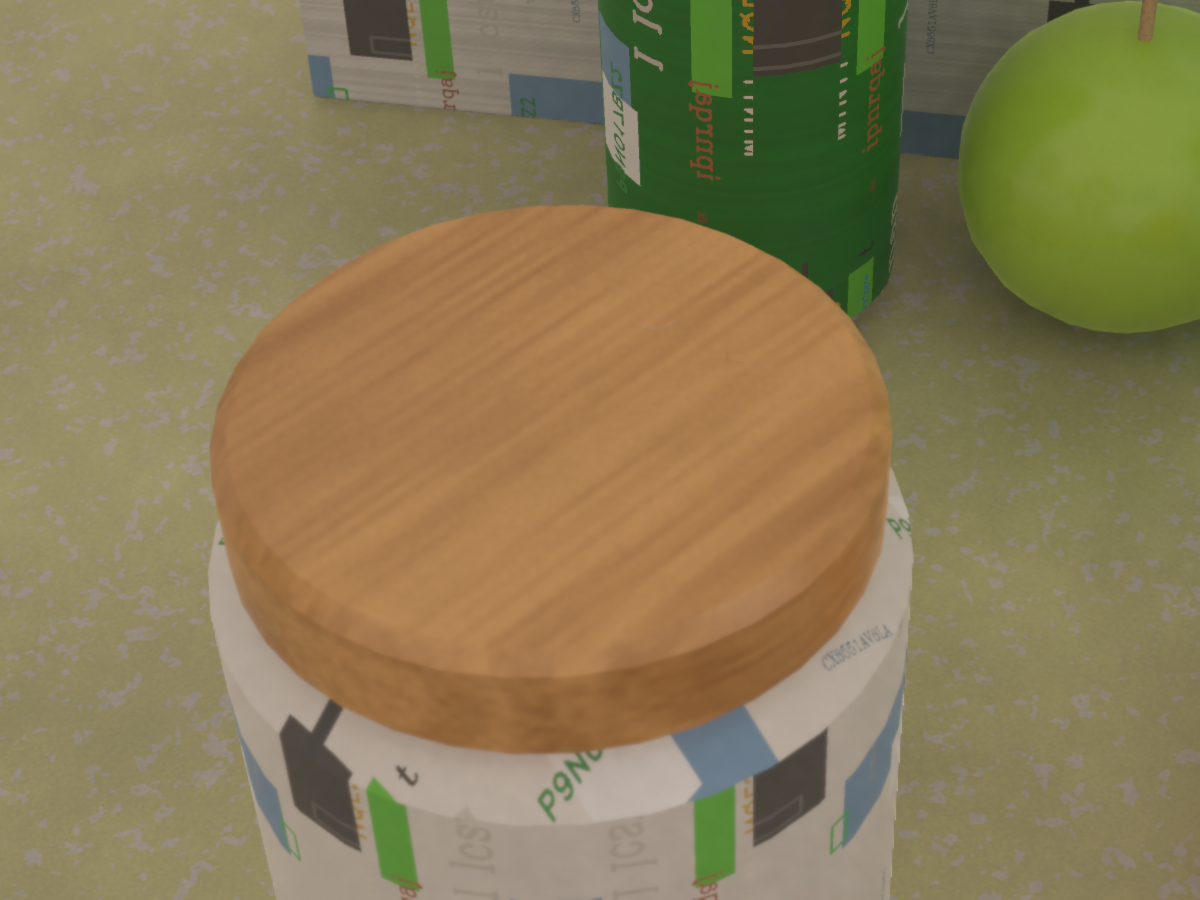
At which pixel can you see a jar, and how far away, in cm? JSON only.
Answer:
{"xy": [564, 572], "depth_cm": 22.3}

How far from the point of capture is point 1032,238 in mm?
407

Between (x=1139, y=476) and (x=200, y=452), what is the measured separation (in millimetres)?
164

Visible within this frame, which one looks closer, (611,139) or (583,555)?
(583,555)

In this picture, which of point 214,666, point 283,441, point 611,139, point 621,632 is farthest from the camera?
point 611,139

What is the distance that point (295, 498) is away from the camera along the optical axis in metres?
0.23

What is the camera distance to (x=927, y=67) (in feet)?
1.51

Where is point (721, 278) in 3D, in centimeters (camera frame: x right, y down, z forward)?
(1.3, -1.8, 25.2)

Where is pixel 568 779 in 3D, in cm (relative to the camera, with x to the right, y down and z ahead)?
(-0.3, 3.1, 22.6)

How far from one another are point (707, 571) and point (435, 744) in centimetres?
3.1

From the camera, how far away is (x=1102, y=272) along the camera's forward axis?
1.325 ft

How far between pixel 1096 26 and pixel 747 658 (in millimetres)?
221

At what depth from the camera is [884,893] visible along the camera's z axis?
27.7cm

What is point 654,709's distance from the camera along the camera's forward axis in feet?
0.73

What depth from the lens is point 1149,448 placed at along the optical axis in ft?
1.35

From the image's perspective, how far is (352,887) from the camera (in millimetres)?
245

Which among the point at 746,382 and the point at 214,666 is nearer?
the point at 746,382

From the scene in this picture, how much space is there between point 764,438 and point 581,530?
0.02 meters
